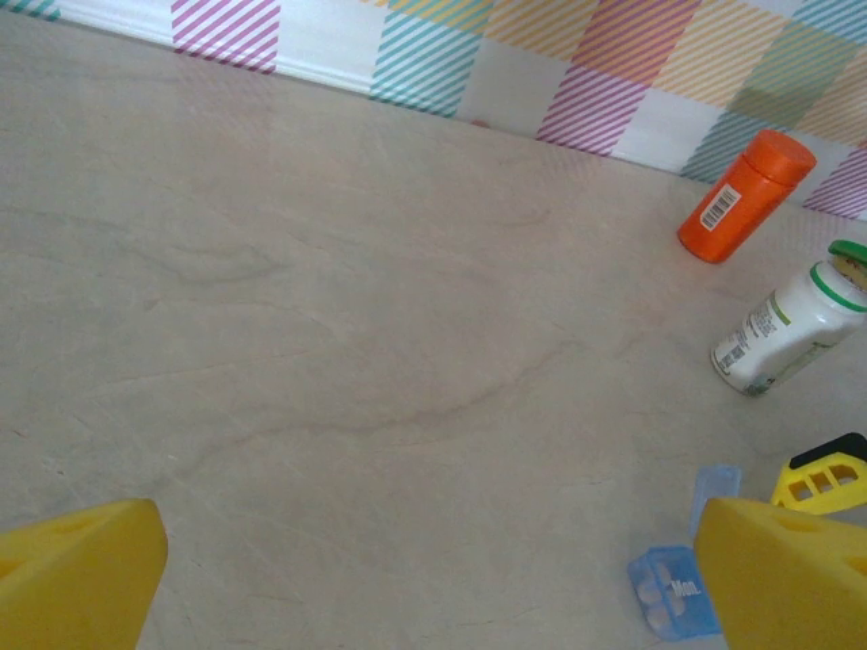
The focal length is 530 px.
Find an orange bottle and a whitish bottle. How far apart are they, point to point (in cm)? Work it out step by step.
Orange bottle: pixel (745, 197), depth ≈ 43.8 cm
Whitish bottle: pixel (793, 329), depth ≈ 33.9 cm
Gap across the image ≈ 11.4 cm
Depth gap = 43.8 - 33.9 = 9.9 cm
Total distance = √(gap across the image² + depth gap²) = √(11.4² + 9.9²) = 15.1 cm
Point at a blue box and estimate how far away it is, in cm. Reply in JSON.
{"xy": [673, 592], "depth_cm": 25.0}
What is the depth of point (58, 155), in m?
0.344
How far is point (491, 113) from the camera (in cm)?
52.9
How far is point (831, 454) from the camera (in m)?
0.273
